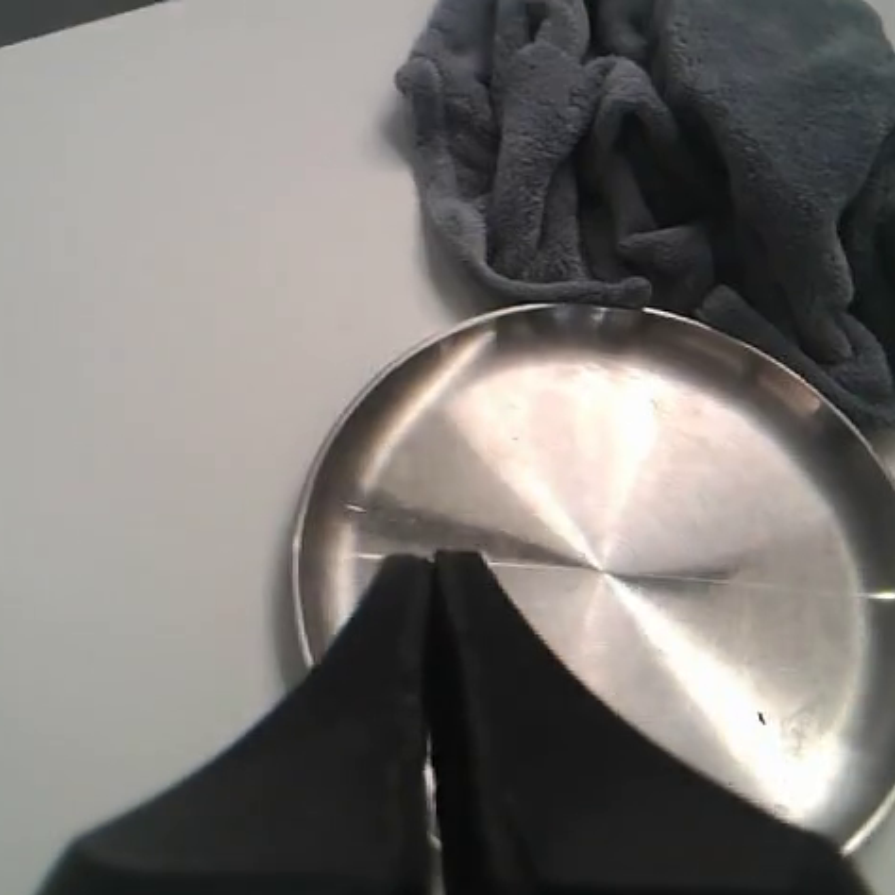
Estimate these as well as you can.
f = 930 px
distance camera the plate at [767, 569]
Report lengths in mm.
391 millimeters
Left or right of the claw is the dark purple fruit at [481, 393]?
not found
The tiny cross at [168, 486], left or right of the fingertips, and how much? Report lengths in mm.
not in frame
